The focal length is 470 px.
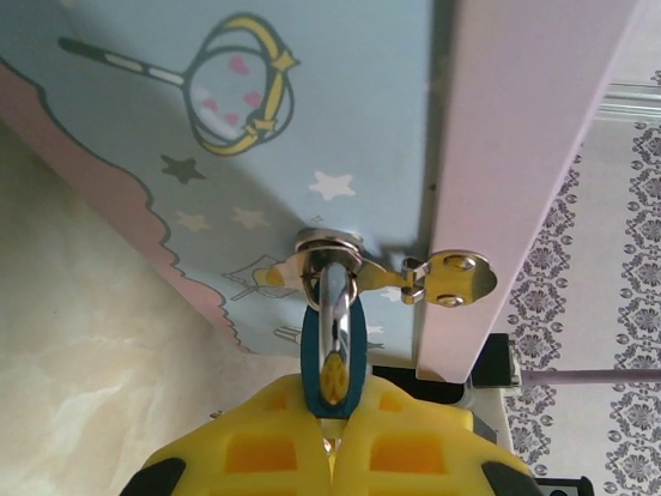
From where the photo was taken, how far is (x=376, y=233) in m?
0.08

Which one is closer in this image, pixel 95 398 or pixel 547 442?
pixel 95 398

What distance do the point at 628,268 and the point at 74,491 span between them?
0.67 metres

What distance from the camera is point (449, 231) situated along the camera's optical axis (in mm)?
74

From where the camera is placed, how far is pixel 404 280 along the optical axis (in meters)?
0.09

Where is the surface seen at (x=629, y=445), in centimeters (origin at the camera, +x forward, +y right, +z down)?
(57.1, 36.2, 23.8)

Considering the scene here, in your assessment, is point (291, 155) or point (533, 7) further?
point (291, 155)

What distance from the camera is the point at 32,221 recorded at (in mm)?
93

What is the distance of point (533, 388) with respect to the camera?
0.61 meters

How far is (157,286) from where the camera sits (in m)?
0.14

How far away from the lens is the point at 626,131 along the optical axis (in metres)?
0.65

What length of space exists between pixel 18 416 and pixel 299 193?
0.08 meters

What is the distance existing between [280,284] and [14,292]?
0.05 meters

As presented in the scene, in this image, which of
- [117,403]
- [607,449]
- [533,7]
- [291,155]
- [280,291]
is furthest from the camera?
[607,449]

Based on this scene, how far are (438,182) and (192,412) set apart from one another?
141 millimetres

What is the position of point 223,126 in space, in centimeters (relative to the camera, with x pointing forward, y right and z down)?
(6.0, -1.4, -1.6)

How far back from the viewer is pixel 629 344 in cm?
59.4

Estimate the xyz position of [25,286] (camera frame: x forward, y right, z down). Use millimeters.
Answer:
(94, -61, 8)

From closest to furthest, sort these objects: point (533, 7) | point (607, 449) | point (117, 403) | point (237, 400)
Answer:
point (533, 7) → point (117, 403) → point (237, 400) → point (607, 449)

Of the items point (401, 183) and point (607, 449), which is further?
point (607, 449)

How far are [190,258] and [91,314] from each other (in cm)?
3.6

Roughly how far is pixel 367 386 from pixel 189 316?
89 mm

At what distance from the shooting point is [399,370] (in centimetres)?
20.3
